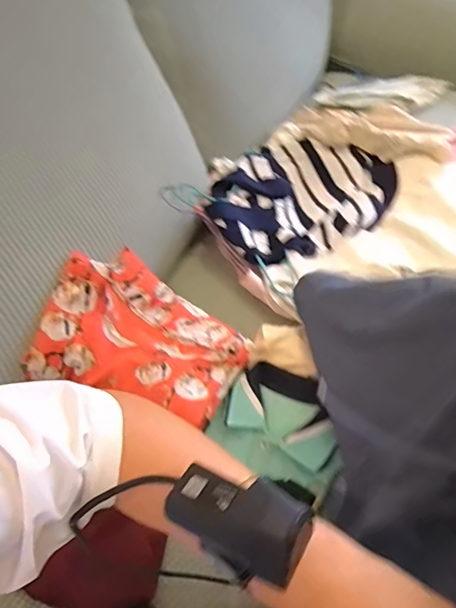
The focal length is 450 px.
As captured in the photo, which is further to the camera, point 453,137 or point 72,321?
point 453,137

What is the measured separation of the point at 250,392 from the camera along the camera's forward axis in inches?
23.43

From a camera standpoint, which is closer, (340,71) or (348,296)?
(348,296)

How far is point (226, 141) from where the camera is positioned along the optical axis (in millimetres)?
1009

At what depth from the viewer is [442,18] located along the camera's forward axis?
138.1 cm

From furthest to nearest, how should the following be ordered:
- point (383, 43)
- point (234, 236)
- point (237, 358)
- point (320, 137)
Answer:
1. point (383, 43)
2. point (320, 137)
3. point (234, 236)
4. point (237, 358)

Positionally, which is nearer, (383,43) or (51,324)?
(51,324)

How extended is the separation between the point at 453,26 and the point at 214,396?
4.773ft

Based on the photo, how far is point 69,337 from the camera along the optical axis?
560mm

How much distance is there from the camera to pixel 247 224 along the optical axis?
2.603 ft

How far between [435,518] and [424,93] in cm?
110.7

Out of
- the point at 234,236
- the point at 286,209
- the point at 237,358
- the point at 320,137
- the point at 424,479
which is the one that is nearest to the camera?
the point at 424,479

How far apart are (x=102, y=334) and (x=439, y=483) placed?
0.411m

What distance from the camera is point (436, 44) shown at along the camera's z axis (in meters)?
1.433

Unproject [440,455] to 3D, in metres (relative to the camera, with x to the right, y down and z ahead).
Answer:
(0.171, 0.122, 0.354)

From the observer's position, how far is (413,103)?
3.600 feet

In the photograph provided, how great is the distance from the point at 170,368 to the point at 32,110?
1.080 feet

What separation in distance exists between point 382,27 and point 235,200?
93.6cm

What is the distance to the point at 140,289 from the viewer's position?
0.647 meters

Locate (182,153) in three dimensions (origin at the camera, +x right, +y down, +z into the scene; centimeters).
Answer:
(-8.5, -28.4, 87.5)

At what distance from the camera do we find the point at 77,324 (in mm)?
572

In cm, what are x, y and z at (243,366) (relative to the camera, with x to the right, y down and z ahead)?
(2.1, 8.8, 63.1)

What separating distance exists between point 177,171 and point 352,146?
1.203 ft
